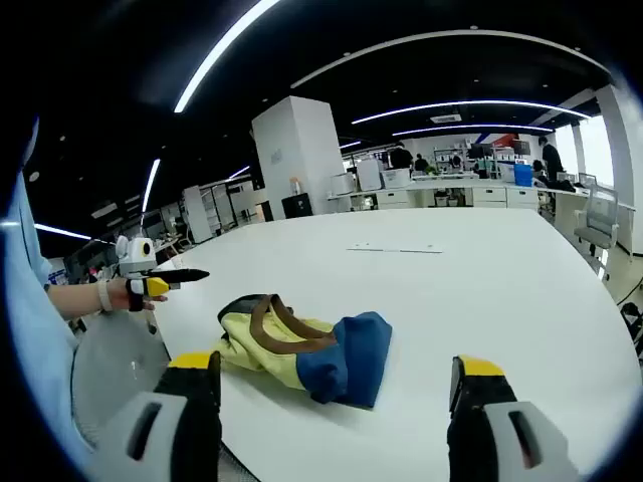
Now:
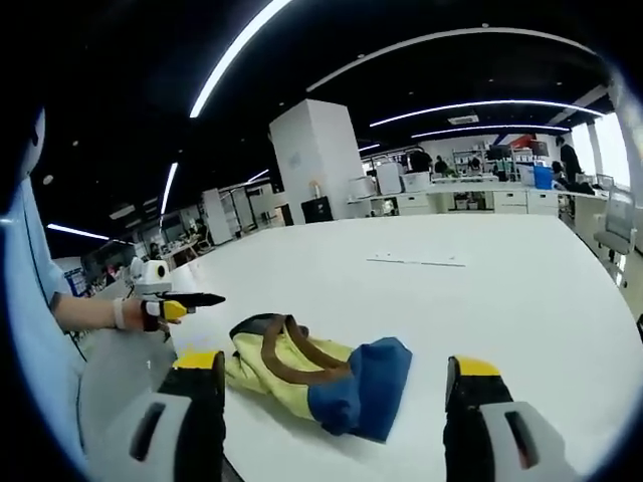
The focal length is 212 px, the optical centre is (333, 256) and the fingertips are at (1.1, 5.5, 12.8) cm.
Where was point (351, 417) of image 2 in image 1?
[339, 381]
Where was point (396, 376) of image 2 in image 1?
[378, 346]
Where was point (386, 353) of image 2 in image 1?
[367, 326]
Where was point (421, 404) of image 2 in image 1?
[403, 374]
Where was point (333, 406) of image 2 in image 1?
[321, 370]
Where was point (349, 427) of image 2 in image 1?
[336, 394]
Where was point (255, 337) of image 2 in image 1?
[243, 316]
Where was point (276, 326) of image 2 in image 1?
[263, 306]
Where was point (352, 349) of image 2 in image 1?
[334, 323]
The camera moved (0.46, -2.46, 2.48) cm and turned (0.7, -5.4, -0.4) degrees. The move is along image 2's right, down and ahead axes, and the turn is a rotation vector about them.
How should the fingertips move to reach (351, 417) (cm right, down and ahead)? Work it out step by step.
Same point in image 1: (339, 381)
Lens distortion: too large to triangulate
Estimated depth ≈ 15.5 cm
Right of the camera ≈ 1.7 cm
Down from the camera ≈ 15.0 cm
Offset = (right, down, depth) - fingertips = (1.7, 15.0, 15.5) - (1.1, 5.5, 12.8) = (0.6, 9.5, 2.7) cm
Between the fingers? no
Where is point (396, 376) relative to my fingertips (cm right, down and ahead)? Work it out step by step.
Same point in image 1: (378, 346)
Lens distortion: too large to triangulate
Estimated depth ≈ 21.0 cm
Right of the camera ≈ 7.3 cm
Down from the camera ≈ 13.9 cm
Offset = (right, down, depth) - fingertips = (7.3, 13.9, 21.0) - (1.1, 5.5, 12.8) = (6.2, 8.4, 8.2) cm
Between the fingers? no
